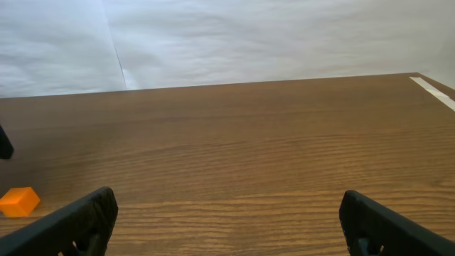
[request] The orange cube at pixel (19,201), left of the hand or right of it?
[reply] Left
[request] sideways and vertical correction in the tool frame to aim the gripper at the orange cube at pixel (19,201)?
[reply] 262 mm left; 142 mm down
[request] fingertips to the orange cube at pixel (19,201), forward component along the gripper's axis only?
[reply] Approximately 135 mm
